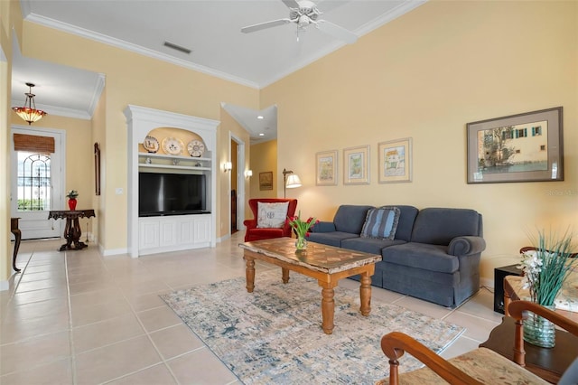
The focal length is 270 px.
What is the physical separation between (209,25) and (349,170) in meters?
3.30

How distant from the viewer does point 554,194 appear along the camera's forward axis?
2.73 meters

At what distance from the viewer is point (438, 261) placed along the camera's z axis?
2.62 m

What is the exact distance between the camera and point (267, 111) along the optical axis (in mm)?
6668

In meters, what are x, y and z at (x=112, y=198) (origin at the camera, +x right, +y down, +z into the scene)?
(-3.18, 0.11, 4.89)

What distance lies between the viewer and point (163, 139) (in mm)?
5531

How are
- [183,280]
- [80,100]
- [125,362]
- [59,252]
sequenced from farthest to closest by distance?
1. [80,100]
2. [59,252]
3. [183,280]
4. [125,362]

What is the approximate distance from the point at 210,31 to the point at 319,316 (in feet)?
15.2

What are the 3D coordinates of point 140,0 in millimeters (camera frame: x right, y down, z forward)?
(-2075, -2681, 3787)

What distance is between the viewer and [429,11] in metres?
3.67

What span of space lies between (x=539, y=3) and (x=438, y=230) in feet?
8.46

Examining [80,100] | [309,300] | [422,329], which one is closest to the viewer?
[422,329]

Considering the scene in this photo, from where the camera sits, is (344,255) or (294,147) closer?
(344,255)

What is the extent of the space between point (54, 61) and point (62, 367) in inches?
189

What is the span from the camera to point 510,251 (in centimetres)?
302

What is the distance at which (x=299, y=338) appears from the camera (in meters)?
2.06

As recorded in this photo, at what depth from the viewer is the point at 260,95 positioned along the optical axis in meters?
6.79

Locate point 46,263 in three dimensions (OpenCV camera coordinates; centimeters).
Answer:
(-387, 113, 432)

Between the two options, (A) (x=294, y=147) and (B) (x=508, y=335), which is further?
(A) (x=294, y=147)

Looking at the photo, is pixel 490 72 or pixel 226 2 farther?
pixel 226 2

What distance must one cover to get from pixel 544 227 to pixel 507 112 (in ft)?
4.23

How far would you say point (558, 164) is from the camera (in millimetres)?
2682

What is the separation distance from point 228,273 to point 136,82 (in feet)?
13.1
